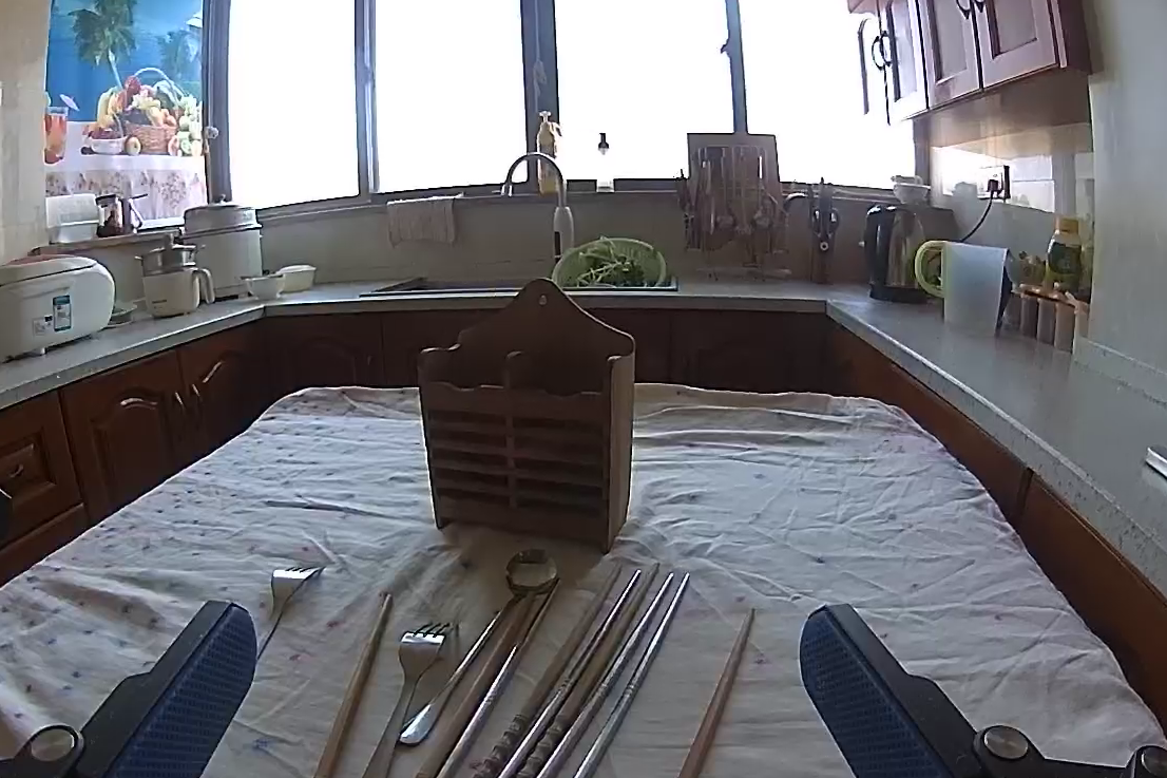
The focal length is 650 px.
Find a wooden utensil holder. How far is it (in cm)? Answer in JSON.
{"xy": [527, 403], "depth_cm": 45.1}
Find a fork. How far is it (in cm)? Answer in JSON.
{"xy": [421, 647], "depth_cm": 34.0}
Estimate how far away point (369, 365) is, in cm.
163.2
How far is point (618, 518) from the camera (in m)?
0.478
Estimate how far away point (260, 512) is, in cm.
53.2
